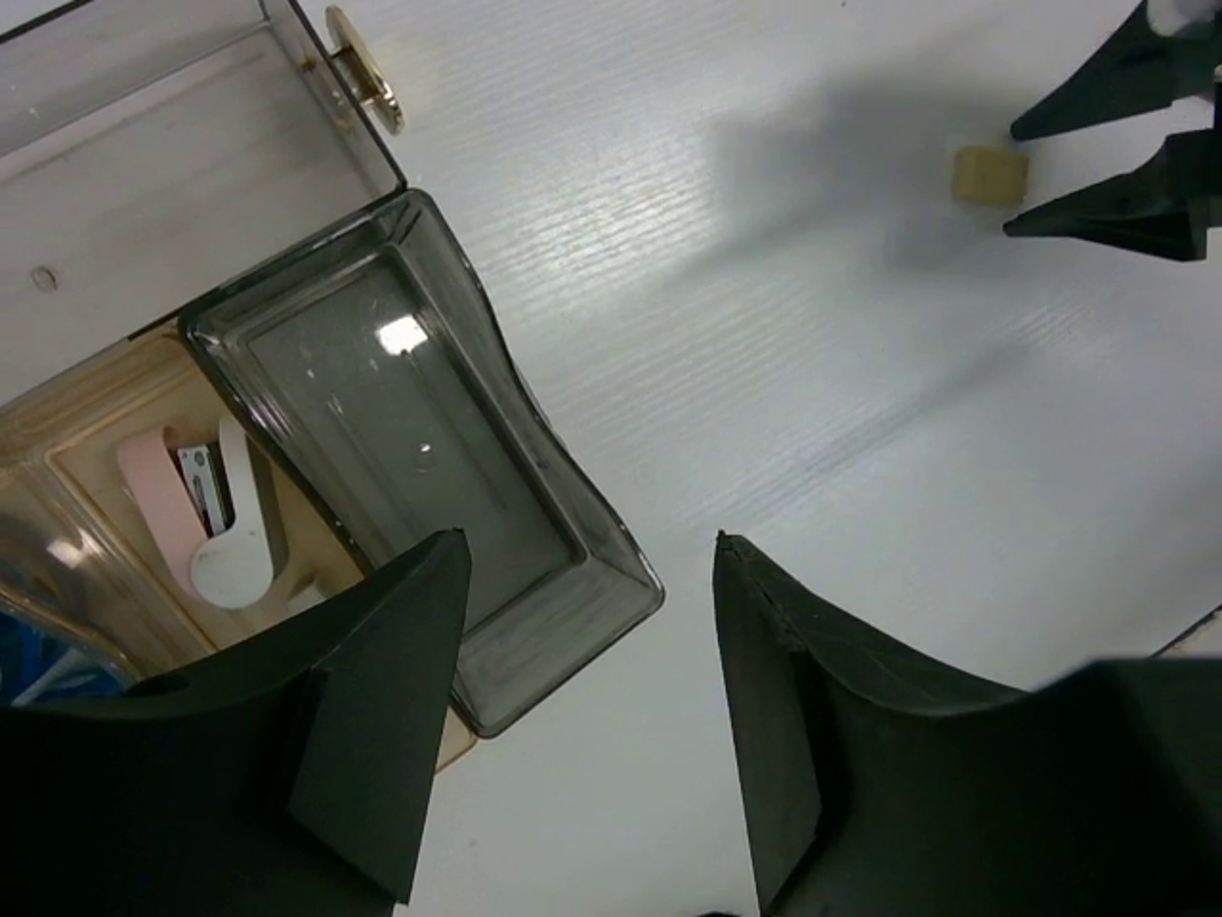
grip width for the beige eraser:
26 millimeters
depth of the beige eraser:
351 millimeters
